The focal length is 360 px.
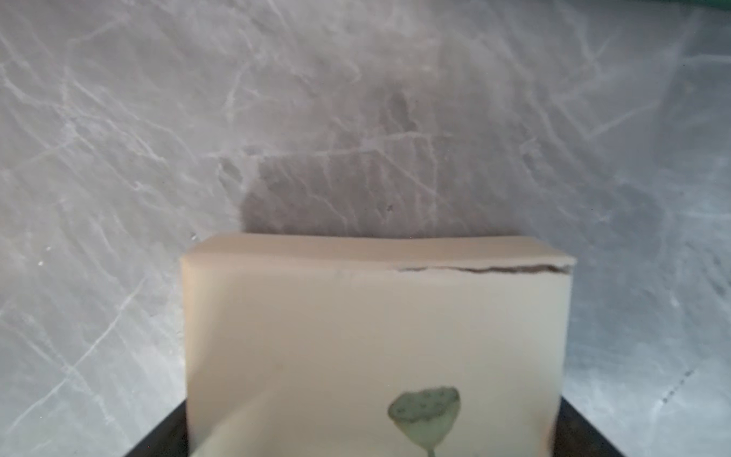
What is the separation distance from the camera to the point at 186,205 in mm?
108

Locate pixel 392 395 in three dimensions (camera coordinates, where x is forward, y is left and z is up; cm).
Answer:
(8.1, -0.6, -3.4)

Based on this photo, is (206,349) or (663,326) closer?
(206,349)

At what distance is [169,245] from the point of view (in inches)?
4.38

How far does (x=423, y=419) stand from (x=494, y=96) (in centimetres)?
7.7

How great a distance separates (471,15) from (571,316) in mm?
86

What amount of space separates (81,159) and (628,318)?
0.168 m

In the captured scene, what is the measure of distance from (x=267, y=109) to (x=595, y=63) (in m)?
0.088

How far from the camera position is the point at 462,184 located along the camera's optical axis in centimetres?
10.2

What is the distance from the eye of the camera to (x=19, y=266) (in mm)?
116

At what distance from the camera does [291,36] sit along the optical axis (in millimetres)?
94

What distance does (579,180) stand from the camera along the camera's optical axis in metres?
0.099

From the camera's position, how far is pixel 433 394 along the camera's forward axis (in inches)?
3.20

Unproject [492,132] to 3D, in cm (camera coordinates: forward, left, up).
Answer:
(9.7, -3.5, 2.5)

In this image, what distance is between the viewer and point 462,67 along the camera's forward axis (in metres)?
0.094

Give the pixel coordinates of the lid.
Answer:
(371,338)

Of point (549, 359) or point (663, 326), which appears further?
point (663, 326)
